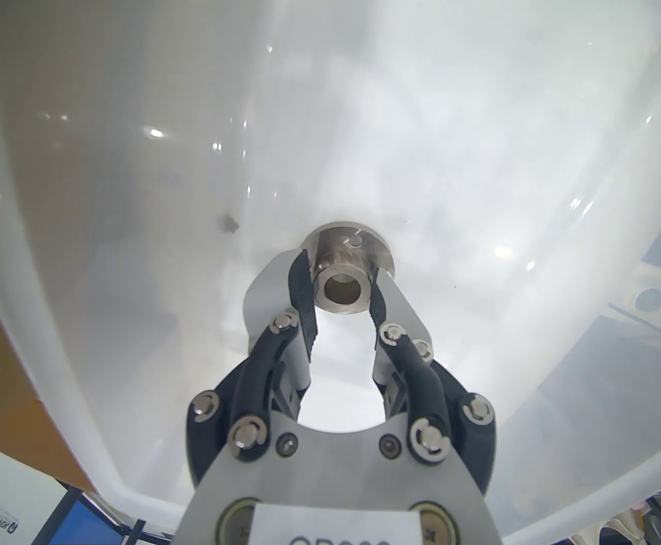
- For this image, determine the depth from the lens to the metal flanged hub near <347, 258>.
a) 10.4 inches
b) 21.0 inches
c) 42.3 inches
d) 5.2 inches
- d) 5.2 inches
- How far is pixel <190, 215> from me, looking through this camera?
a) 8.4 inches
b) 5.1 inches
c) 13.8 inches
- b) 5.1 inches
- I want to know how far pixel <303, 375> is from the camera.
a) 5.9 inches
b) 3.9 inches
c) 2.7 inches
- b) 3.9 inches
